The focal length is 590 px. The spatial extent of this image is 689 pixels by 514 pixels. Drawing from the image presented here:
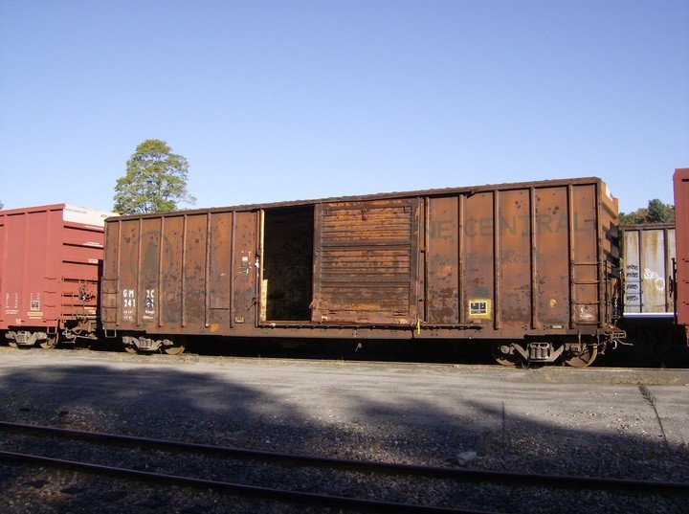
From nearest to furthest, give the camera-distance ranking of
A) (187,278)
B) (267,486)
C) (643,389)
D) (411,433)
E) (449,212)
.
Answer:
(267,486) → (411,433) → (643,389) → (449,212) → (187,278)

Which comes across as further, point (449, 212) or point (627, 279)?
point (627, 279)

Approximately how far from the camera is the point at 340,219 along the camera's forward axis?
1331cm

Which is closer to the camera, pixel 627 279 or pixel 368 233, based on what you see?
pixel 368 233

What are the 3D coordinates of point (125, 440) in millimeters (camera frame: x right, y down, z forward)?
(-2565, 2155, 6895)

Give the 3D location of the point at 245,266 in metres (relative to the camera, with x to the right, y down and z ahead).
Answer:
(-2.39, 0.23, 14.19)

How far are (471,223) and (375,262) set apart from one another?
2.21m

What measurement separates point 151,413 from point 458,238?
22.7ft

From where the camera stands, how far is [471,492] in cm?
535

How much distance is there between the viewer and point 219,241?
14633 millimetres

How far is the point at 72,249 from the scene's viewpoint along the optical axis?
687 inches

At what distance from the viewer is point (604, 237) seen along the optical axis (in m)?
11.6

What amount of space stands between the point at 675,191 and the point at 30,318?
17.0 m

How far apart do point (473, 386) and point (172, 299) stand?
27.5 feet

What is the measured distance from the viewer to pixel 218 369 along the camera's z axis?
1246 centimetres

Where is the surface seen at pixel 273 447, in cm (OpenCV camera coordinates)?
(-83, 221, 683)

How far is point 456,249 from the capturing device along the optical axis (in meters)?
12.2

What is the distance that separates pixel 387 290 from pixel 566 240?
12.3ft

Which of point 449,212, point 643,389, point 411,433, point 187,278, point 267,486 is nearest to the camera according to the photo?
point 267,486

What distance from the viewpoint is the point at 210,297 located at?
14.5 meters

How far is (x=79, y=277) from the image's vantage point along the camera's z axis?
57.8ft

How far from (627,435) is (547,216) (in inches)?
225

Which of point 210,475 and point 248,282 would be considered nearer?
point 210,475
